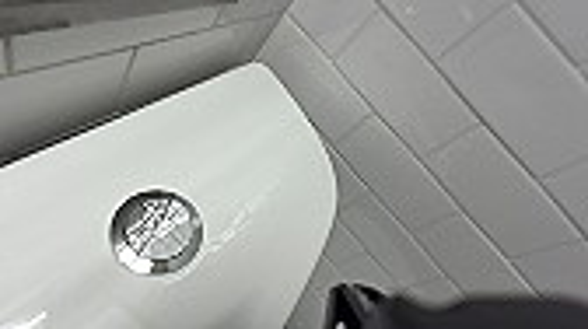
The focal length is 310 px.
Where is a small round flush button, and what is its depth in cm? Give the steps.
Pixel: (155, 232)
Edges: (157, 190), (157, 274)
Apparent size = 274 - 190 = 84 px
Physical size: about 5.8 cm
Depth = focal length * physical size / apparent size = 310 * 5.8 / 84 = 21.4 cm
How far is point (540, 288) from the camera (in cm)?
35.8
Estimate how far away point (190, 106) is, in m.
0.286
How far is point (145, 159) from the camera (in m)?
0.235
